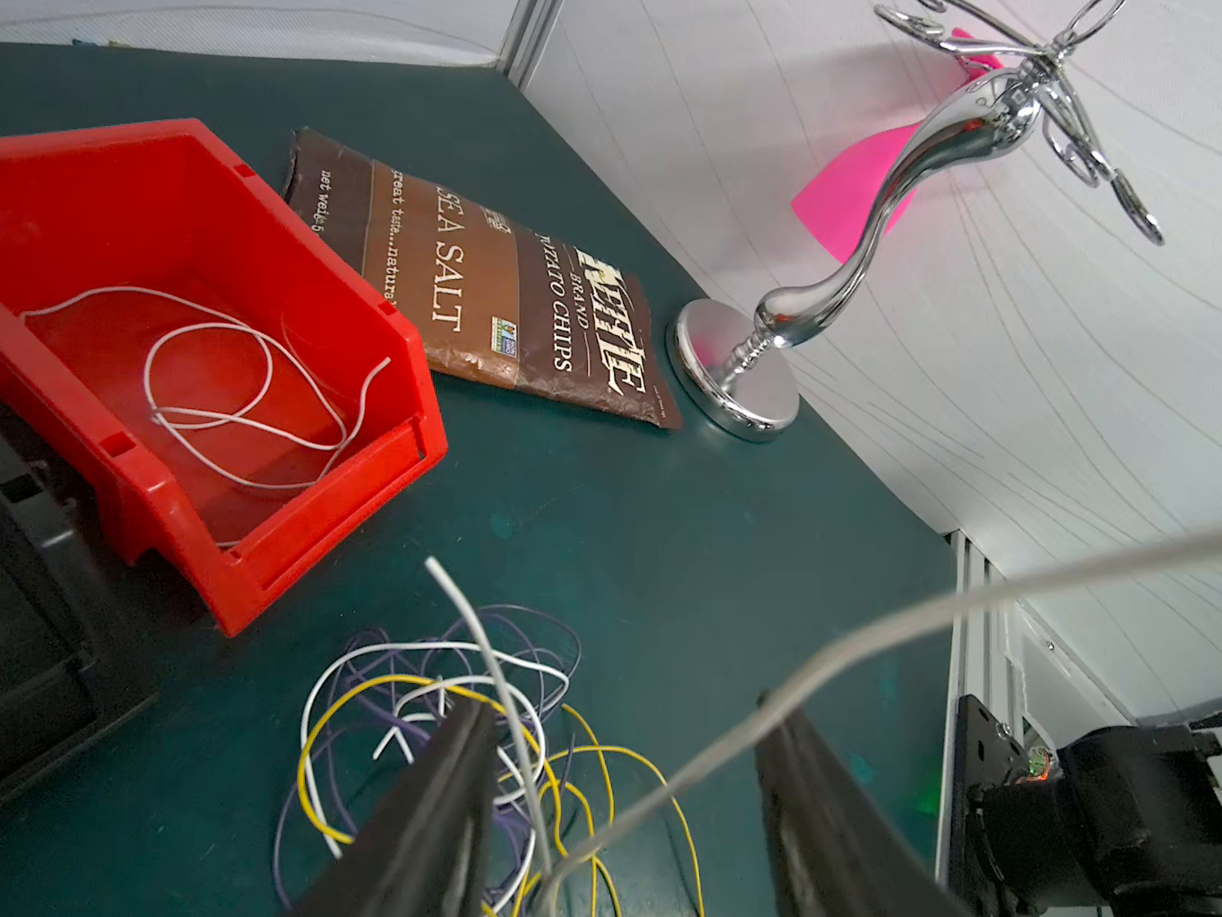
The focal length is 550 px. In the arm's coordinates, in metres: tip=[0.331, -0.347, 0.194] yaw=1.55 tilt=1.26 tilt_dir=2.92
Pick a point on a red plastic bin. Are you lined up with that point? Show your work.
Red plastic bin: pixel (6, 225)
Where the gripper would land, going straight down: (379, 851)
Offset right in the picture ≈ -0.201 m
Offset up in the picture ≈ 0.168 m
Picture right, in the arm's axes = (cos(yaw), sin(yaw)) = (cos(1.55), sin(1.55)) = (0.021, 1.000)
Picture up, in the arm's axes = (-sin(yaw), cos(yaw)) = (-1.000, 0.021)
Move = offset right * picture right + offset up * picture up = -0.201 * (0.021, 1.000) + 0.168 * (-1.000, 0.021) = (-0.172, -0.197) m
Goal = tip + move = (0.331, -0.347) + (-0.172, -0.197) = (0.159, -0.544) m
Length of the move = sqrt((-0.172)^2 + (-0.197)^2) = 0.262 m
Lined up (within 0.02 m)? 0.262 >= 0.02, so no
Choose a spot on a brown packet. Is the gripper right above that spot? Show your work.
Brown packet: pixel (529, 317)
Where the gripper would land, going straight down: (379, 851)
Offset right in the picture ≈ 0.014 m
Offset up in the picture ≈ 0.278 m
Picture right, in the arm's axes = (cos(yaw), sin(yaw)) = (cos(1.55), sin(1.55)) = (0.021, 1.000)
Picture up, in the arm's axes = (-sin(yaw), cos(yaw)) = (-1.000, 0.021)
Move = offset right * picture right + offset up * picture up = 0.014 * (0.021, 1.000) + 0.278 * (-1.000, 0.021) = (-0.278, 0.020) m
Goal = tip + move = (0.331, -0.347) + (-0.278, 0.020) = (0.053, -0.327) m
Length of the move = sqrt((-0.278)^2 + 0.020^2) = 0.279 m
Lined up (within 0.02 m)? 0.279 >= 0.02, so no
